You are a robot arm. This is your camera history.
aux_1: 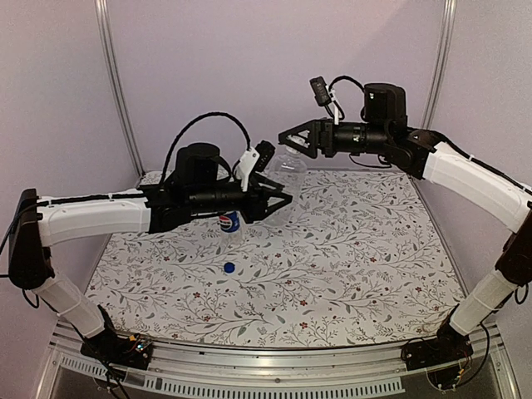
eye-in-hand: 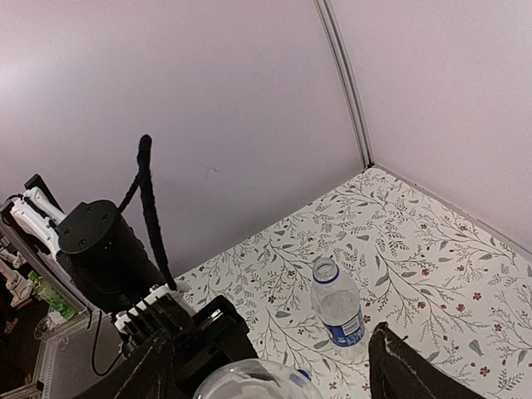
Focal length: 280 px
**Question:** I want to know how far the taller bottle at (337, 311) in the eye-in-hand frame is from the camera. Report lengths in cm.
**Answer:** 32.2 cm

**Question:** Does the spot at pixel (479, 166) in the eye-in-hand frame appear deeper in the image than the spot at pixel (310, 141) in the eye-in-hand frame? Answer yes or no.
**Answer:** no

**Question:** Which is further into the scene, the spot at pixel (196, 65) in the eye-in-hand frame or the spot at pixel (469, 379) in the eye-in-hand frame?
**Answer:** the spot at pixel (196, 65) in the eye-in-hand frame

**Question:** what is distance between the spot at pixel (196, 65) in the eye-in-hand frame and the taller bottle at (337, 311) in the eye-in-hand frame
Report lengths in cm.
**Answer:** 58.4 cm

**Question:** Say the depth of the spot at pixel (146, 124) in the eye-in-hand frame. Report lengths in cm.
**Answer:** 61.5 cm

